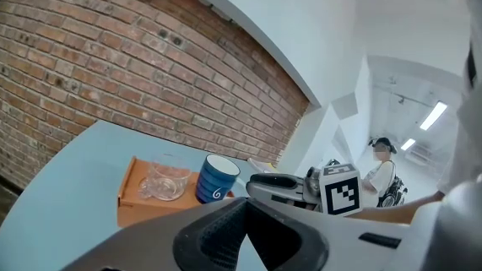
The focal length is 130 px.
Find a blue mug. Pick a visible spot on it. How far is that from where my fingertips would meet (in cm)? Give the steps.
Where the fingertips would meet: pixel (251, 196), depth: about 11.0 cm
Blue mug: pixel (219, 173), depth: about 21.6 cm
Ahead = object depth - fingertip depth = 21.6 - 11.0 = 10.6 cm
Right of the fingertips: about -4.9 cm
Down from the fingertips: about 0.9 cm
Total distance = sqrt(ahead^2 + right^2 + down^2) = sqrt(10.6^2 + (-4.9)^2 + 0.9^2) = 11.7 cm
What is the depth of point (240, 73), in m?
0.634
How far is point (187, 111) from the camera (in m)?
0.573
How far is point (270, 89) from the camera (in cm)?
77.7
